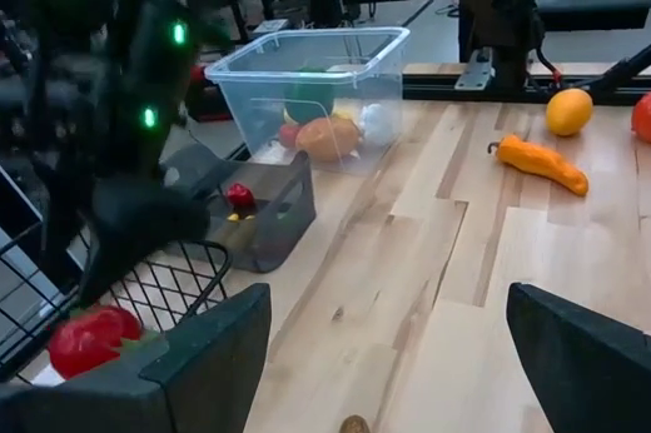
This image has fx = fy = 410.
the tomato seen at (88, 338) from fingertips, gripper axes (inches): 9.0 to the left / 5.6 down / 7.1 forward
